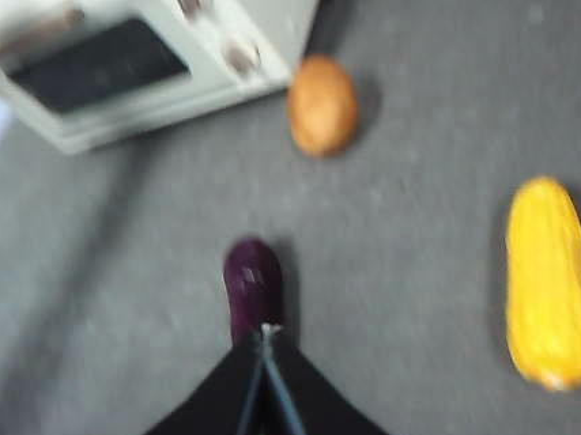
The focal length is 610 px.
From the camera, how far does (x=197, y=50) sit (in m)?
0.579

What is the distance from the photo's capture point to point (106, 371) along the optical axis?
1.773 ft

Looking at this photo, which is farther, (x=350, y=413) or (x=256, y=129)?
(x=256, y=129)

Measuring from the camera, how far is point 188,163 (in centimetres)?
65.4

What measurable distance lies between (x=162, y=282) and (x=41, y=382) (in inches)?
6.09

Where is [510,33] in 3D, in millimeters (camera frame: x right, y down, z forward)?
(177, -149, 506)

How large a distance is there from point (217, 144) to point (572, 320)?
0.416m

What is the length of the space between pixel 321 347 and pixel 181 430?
35.5cm

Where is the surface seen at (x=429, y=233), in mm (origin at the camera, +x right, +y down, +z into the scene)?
(99, 11, 440)

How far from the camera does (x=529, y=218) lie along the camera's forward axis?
36.2cm

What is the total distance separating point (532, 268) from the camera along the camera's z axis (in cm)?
34.0

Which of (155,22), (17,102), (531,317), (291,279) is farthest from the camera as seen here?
(17,102)

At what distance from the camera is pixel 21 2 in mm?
591

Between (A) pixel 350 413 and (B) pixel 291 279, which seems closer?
(A) pixel 350 413

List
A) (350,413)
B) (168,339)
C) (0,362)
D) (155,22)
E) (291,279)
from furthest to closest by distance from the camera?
1. (0,362)
2. (155,22)
3. (168,339)
4. (291,279)
5. (350,413)

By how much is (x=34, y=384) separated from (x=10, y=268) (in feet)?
0.654

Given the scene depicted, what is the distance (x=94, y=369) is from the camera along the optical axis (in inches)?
21.68

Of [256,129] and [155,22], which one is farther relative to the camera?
[256,129]

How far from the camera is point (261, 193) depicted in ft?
1.842

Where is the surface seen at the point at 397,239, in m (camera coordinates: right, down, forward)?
(0.079, 0.016, 0.451)

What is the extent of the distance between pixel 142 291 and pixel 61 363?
0.345 feet

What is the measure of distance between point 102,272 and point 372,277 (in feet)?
1.024

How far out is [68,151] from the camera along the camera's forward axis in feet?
2.599
